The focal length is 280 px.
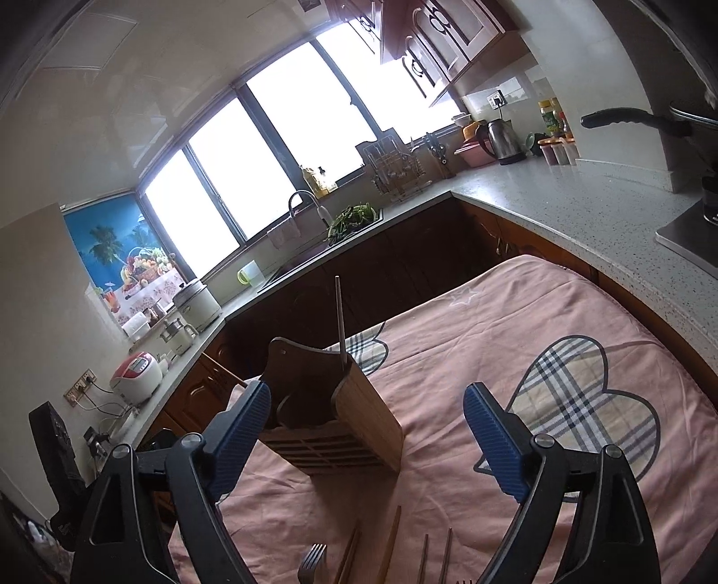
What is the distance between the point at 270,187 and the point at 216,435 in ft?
7.056

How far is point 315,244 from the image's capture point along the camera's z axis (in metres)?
1.786

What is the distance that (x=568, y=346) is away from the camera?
0.268m

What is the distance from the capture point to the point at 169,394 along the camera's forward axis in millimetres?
967

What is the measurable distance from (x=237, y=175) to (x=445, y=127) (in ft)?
5.239

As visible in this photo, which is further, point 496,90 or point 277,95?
point 277,95

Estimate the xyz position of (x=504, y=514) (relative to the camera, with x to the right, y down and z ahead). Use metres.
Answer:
(0.126, 0.185, 0.173)

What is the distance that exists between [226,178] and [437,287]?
1.808 m

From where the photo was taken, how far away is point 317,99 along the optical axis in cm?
155.3

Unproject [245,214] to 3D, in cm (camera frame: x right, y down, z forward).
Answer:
(-96.0, -74.7, 198.2)

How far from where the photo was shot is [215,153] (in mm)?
1736

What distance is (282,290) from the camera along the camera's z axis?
1.414 meters

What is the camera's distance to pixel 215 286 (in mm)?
2058

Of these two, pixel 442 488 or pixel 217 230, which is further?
pixel 217 230

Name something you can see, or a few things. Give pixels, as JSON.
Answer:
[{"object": "metal chopstick", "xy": [340, 323]}]

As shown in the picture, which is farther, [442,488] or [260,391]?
[442,488]

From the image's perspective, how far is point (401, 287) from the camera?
4.522 ft

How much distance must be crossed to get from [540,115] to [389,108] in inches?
44.03
